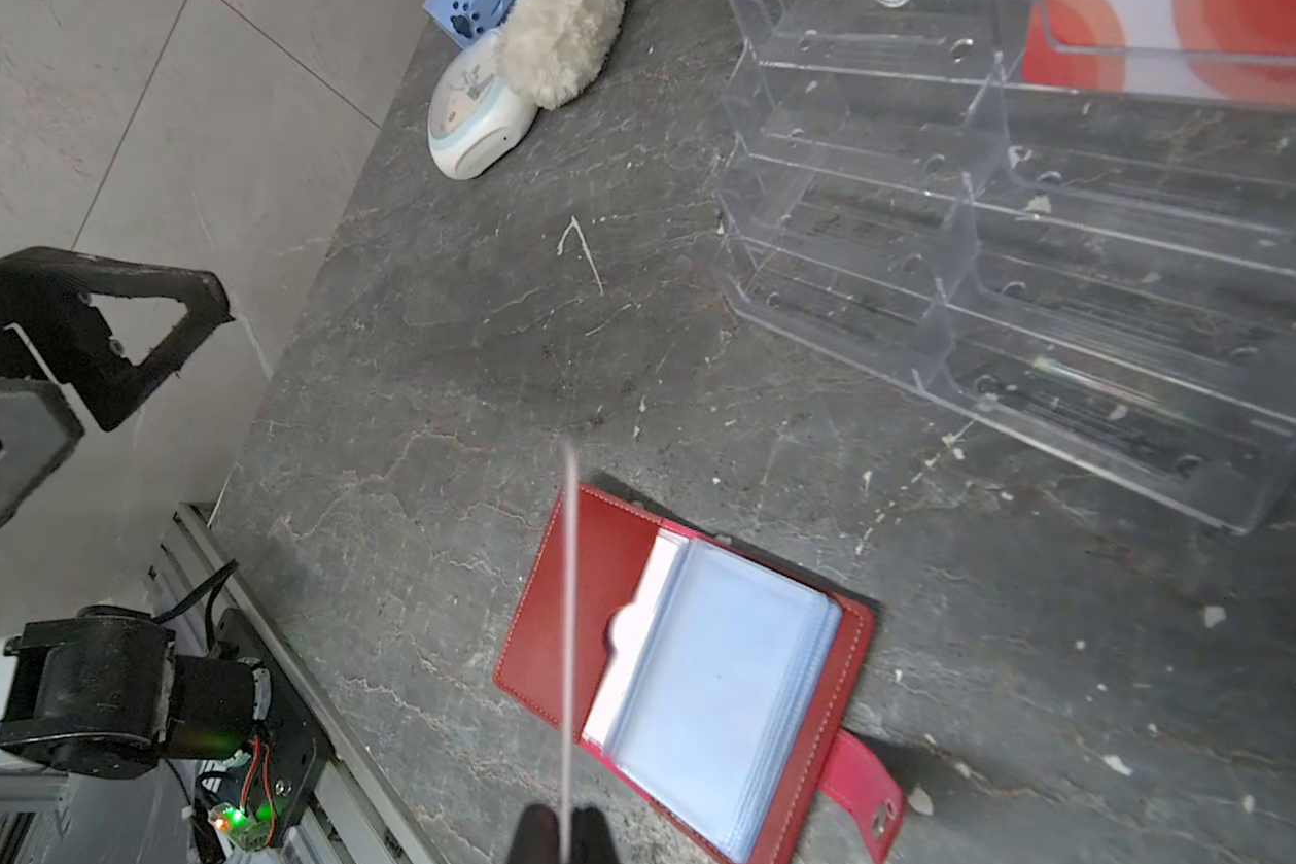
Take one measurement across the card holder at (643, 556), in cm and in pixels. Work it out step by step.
Real span ≈ 9.9 cm
Edges: (669, 817), (776, 572)
Span in the image = √((776 - 669)² + (817 - 572)²) = 267 px
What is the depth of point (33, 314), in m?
0.252
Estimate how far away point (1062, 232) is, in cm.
24.9
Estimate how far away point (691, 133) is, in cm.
39.2
